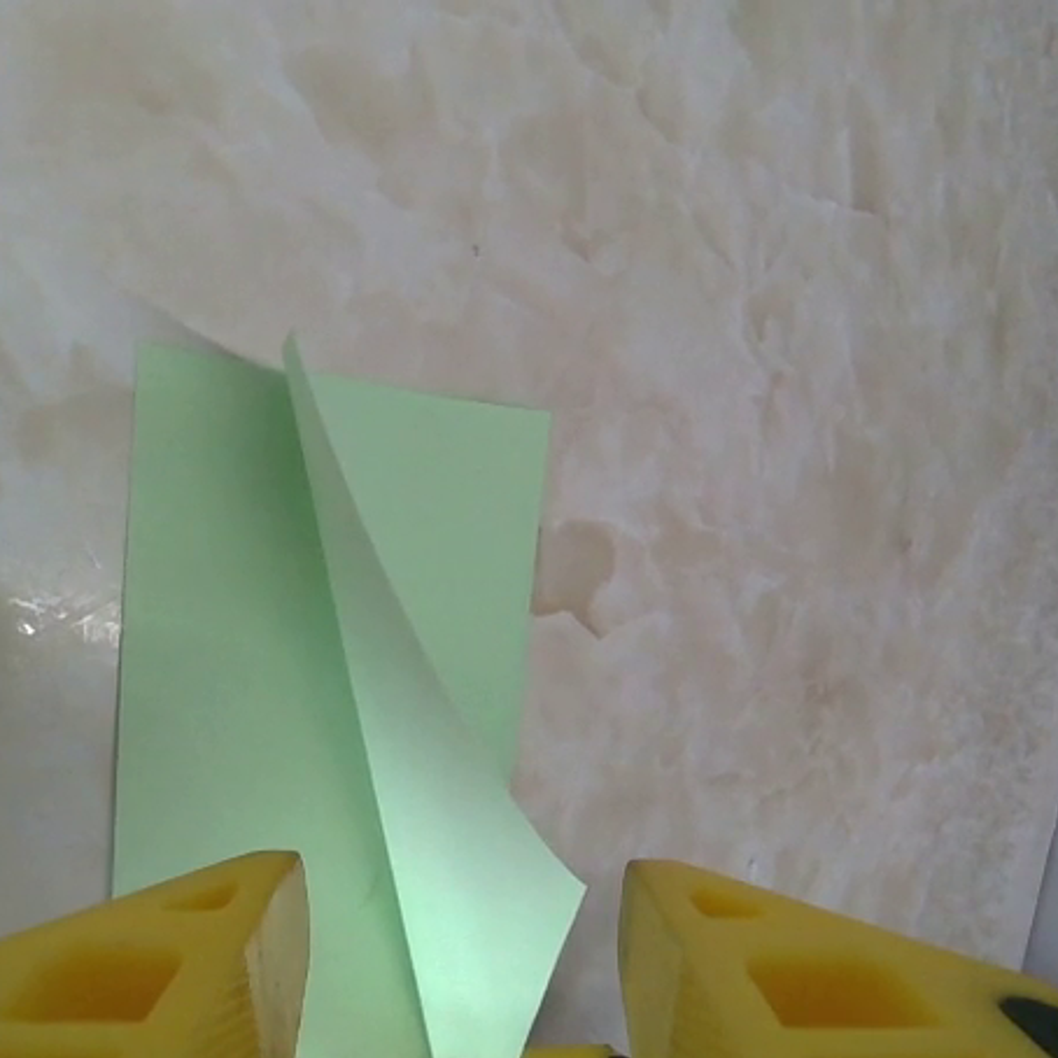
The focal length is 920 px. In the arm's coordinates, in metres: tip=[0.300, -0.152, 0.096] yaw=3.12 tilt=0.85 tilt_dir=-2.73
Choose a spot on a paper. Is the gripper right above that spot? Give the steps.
Paper: at (311, 711)
Where the gripper would land: (104, 725)
Offset right in the image ≈ 0.041 m
Offset up in the image ≈ -0.005 m
Image right, in the arm's axes = (cos(yaw), sin(yaw)) = (cos(3.12), sin(3.12)) = (-1.000, 0.022)
Image up, in the arm's axes = (-sin(yaw), cos(yaw)) = (-0.022, -1.000)
Move = offset right * image right + offset up * image up = 0.041 * (-1.000, 0.022) + (-0.005) * (-0.022, -1.000) = (-0.041, 0.006) m
New position = tip + move = (0.300, -0.152) + (-0.041, 0.006) = (0.259, -0.146) m
Length of the move = sqrt((-0.041)^2 + 0.006^2) = 0.041 m
Lined up (within 0.02 m)? 0.041 >= 0.02, so no
